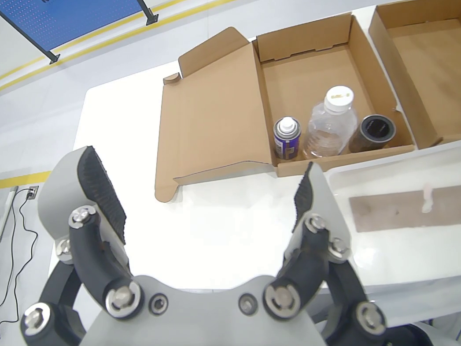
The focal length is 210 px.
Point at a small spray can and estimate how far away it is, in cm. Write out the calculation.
Pixel: (287, 137)
Edge pixels: (274, 138), (299, 138)
Span in pixels = 299 - 274 = 25 px
Physical span ≈ 4.2 cm
Depth = focal length × physical span / span in pixels = 210 × 4.2 / 25 = 35.3 cm
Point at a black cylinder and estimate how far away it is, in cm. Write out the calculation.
Pixel: (376, 132)
Edge pixels: (368, 115), (374, 149)
Span in pixels = √((374 - 368)² + (149 - 115)²) = 35 px
Physical span ≈ 5.7 cm
Depth = focal length × physical span / span in pixels = 210 × 5.7 / 35 = 34.2 cm
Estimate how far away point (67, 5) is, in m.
2.102
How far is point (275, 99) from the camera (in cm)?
48.3
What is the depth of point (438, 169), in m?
0.335
